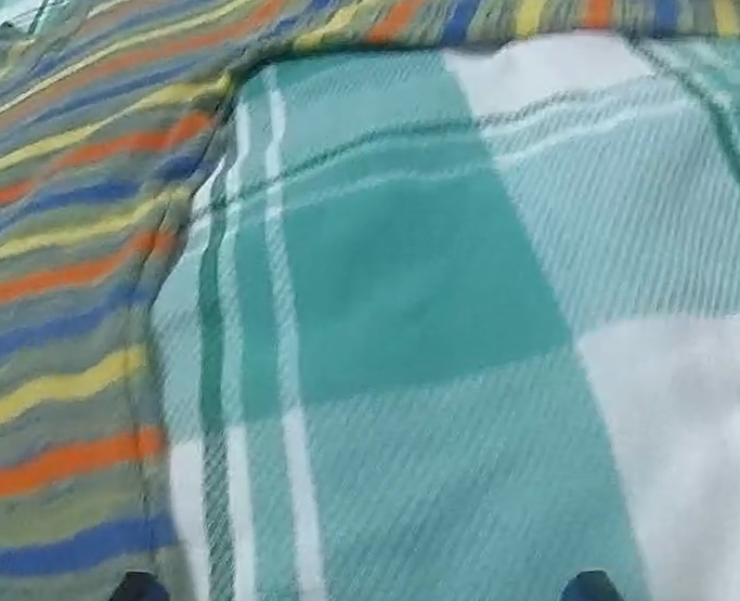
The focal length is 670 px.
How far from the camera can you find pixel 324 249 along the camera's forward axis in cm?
20.1

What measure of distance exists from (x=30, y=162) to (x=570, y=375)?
267mm

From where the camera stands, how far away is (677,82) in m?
0.213

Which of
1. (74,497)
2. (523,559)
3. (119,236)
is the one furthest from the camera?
(119,236)

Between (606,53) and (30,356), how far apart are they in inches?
9.32

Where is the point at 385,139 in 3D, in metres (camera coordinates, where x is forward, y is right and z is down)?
(0.228, 0.005, -0.056)

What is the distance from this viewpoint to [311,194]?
0.718 feet

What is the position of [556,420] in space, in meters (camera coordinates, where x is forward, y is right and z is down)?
(0.152, 0.044, 0.028)

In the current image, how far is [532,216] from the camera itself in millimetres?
192

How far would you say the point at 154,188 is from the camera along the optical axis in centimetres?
25.2

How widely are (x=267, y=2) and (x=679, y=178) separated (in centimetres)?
24.0

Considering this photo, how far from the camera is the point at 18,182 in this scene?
0.284 metres

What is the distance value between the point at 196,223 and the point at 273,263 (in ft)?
0.163

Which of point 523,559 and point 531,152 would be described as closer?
point 523,559

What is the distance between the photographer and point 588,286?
0.564ft

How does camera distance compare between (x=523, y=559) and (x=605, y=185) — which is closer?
(x=523, y=559)

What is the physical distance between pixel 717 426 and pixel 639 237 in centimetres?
5.9

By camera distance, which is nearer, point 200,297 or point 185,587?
point 185,587

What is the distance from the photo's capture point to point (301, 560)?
5.71 inches

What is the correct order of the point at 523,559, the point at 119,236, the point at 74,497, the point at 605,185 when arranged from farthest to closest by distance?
1. the point at 119,236
2. the point at 605,185
3. the point at 74,497
4. the point at 523,559

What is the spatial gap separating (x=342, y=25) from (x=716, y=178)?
7.14 inches

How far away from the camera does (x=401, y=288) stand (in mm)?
186

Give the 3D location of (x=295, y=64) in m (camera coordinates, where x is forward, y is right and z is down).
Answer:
(0.289, -0.033, -0.108)
